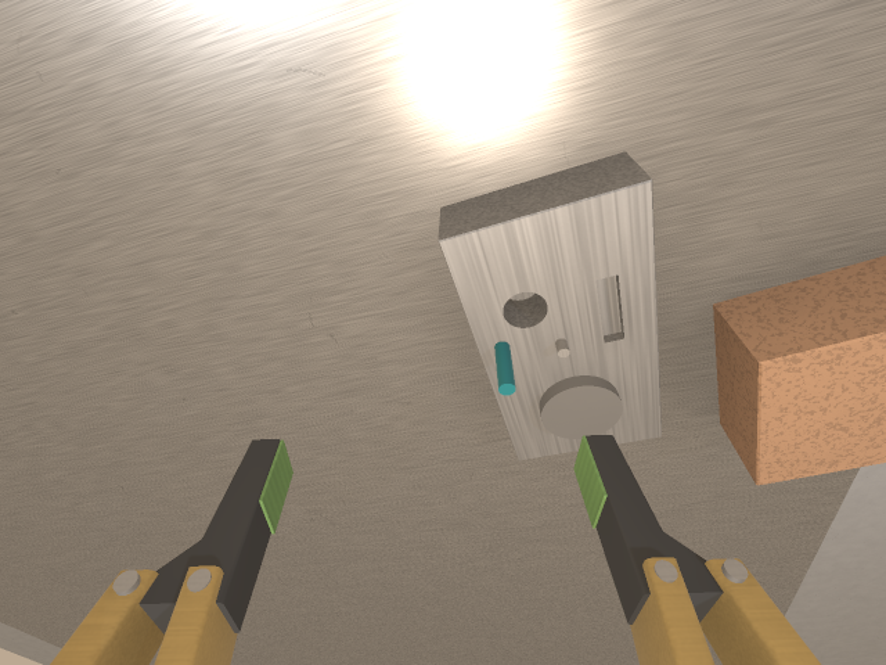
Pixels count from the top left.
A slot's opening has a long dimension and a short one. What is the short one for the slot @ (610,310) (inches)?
0.3 inches
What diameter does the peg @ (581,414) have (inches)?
1.4 inches
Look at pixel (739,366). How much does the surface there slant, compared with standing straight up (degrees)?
0°
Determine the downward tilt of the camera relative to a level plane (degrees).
51°
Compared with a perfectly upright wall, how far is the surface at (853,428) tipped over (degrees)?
90°
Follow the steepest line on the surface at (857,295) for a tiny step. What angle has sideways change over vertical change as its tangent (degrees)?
0°
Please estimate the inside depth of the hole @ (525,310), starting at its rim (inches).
0.7 inches
